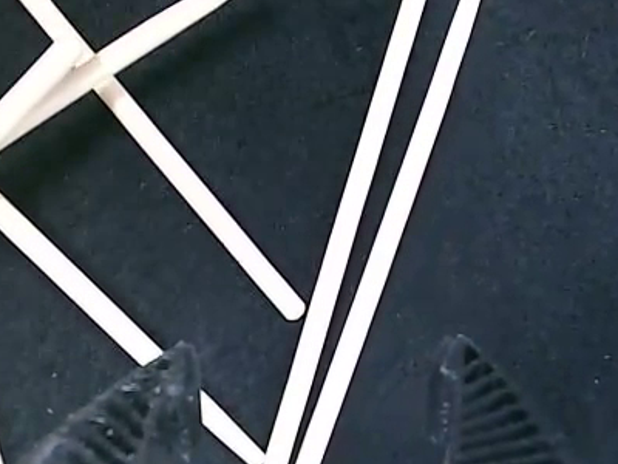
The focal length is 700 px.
> depth from camera for pixel [366, 184]
Give it in centimeters. Roughly is fine.
Roughly 18 centimeters.
> Next, the distance between pixel [471, 288] and pixel [175, 214]. Give it in centimeters. Roughly is fine.
Roughly 8 centimeters.
> Range to pixel [471, 288]? Give it in centimeters. Roughly is fine.
Roughly 18 centimeters.
> Pixel [124, 28] is how far from the camera? Give it in centimeters. Roughly is fine.
Roughly 17 centimeters.
> How far is it from pixel [124, 28] over to pixel [612, 361]? Give it in centimeters. Roughly is fine.
Roughly 15 centimeters.
> Please determine how far apart pixel [539, 232] and pixel [425, 70] are. Give it in centimeters. Roughly is fine.
Roughly 5 centimeters.
